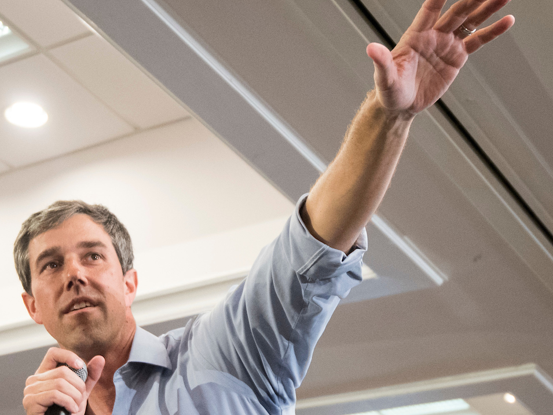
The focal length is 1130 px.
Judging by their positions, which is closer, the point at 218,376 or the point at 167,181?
the point at 218,376

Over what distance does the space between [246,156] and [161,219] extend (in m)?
1.20

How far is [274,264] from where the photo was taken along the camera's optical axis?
4.91 feet

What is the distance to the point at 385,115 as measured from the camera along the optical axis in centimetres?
147

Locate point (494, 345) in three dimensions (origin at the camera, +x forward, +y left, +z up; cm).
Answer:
(472, -90, -57)

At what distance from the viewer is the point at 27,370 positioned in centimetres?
491

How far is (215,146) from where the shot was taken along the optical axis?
189 inches

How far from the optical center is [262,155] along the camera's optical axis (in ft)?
12.0

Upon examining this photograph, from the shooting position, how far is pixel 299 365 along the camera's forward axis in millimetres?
1554

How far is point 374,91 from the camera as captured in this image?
1.48m

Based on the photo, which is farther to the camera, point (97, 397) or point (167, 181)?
point (167, 181)

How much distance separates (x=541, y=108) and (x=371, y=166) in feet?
6.65

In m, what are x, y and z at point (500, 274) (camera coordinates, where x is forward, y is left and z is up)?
(4.19, -0.81, -0.25)

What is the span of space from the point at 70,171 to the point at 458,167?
2.11 m

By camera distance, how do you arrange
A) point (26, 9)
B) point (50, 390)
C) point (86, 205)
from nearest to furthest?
1. point (50, 390)
2. point (86, 205)
3. point (26, 9)

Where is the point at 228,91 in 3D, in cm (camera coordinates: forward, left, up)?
(336, 14, 34)

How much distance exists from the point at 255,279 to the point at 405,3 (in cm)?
166

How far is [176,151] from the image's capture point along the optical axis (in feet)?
16.0

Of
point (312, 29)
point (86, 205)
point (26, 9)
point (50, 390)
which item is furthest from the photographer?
point (26, 9)

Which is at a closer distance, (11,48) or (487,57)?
(487,57)

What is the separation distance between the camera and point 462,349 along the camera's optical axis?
15.8 ft

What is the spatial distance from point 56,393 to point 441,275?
297 centimetres

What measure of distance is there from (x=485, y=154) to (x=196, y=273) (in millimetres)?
1507
